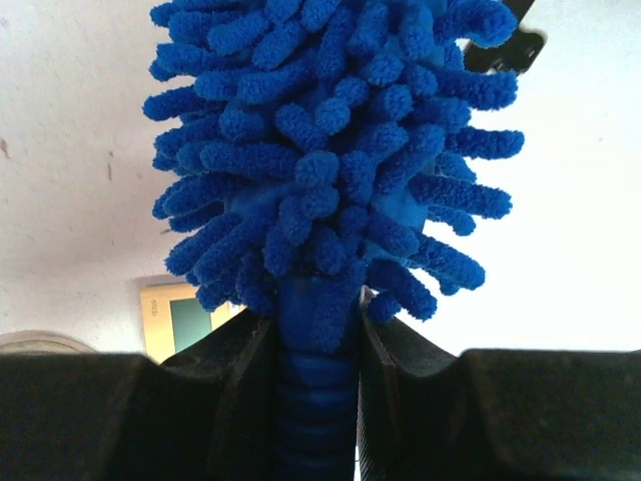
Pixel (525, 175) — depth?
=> It's about 0.304m away.
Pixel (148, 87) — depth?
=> It's about 0.239m away.
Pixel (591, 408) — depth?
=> It's about 0.031m away.
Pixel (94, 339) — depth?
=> It's about 0.240m away.
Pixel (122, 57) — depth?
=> It's about 0.235m away.
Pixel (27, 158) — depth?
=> It's about 0.227m away.
